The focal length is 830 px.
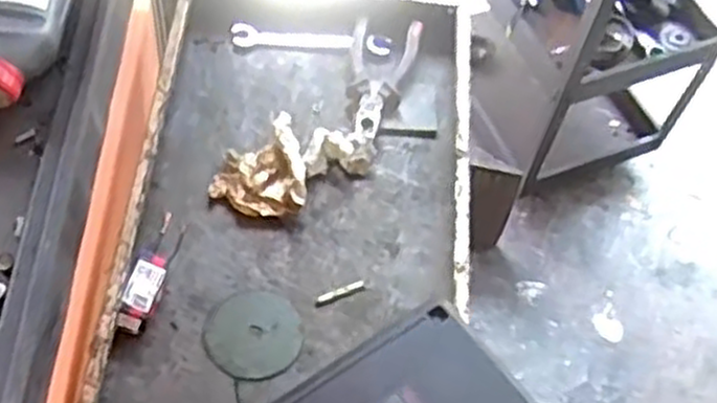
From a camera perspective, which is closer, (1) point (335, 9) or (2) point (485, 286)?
(1) point (335, 9)

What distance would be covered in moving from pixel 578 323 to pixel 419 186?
0.719 m

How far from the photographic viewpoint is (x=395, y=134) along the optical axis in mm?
916

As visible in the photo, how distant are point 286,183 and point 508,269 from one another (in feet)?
2.564

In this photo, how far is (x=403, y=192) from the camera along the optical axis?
88.8cm

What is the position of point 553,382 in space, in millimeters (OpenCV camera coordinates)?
(336, 314, 1444)

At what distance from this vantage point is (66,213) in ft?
2.040

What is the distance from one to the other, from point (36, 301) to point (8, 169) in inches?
5.43

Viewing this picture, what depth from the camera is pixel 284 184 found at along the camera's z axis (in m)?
0.841

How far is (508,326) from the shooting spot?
1474 millimetres

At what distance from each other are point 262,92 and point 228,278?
228 millimetres

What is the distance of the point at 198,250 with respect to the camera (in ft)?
2.701

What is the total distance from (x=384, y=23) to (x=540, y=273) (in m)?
0.729

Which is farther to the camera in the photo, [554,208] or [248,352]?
[554,208]

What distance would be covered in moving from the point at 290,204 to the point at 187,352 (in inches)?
7.16

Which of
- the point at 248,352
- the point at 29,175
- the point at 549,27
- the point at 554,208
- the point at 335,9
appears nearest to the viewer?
the point at 29,175

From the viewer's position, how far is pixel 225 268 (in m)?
0.817

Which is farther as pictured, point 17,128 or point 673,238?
point 673,238

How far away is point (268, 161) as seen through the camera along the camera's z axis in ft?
2.822

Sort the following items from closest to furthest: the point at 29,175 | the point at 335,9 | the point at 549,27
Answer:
the point at 29,175 → the point at 335,9 → the point at 549,27

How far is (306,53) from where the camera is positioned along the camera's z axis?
0.957 metres

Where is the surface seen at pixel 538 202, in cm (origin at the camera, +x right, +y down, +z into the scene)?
(33.6, 0.3, 158.3)

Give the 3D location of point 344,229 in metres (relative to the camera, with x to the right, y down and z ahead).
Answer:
(-0.014, 0.030, 0.863)
